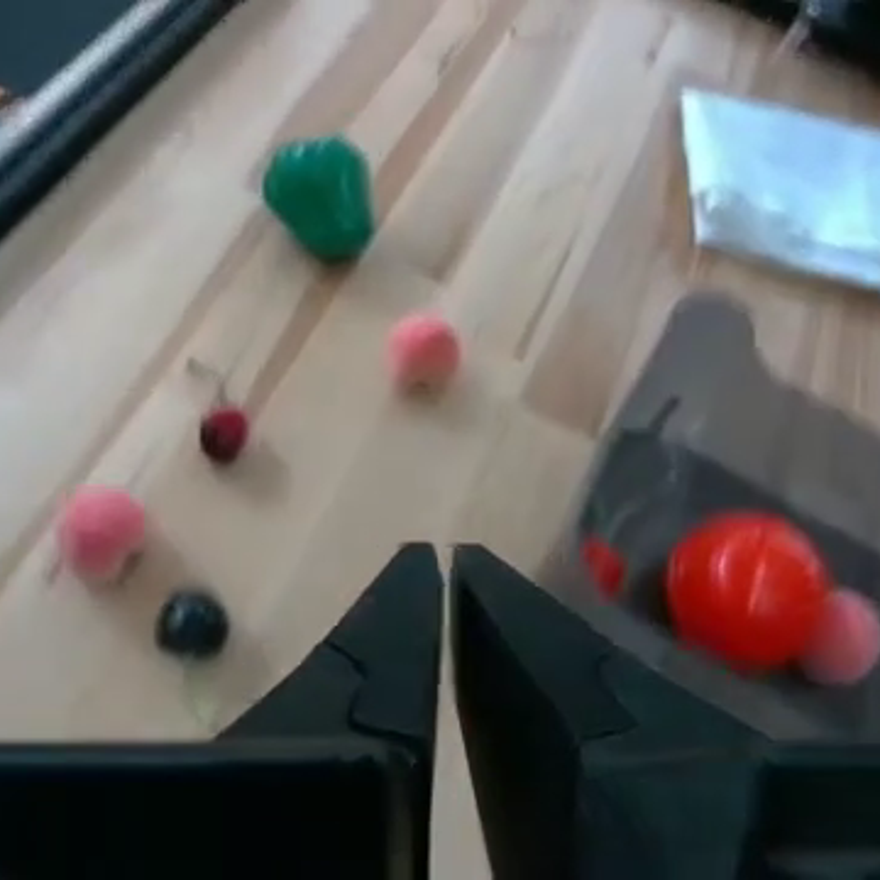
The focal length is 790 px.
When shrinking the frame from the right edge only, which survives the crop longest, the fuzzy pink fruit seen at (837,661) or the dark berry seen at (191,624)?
The dark berry.
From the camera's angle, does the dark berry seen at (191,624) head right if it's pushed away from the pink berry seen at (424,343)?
No.
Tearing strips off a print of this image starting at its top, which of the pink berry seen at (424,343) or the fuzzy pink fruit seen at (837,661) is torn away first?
The pink berry.
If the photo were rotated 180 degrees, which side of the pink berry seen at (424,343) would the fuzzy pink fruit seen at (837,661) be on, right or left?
Left.
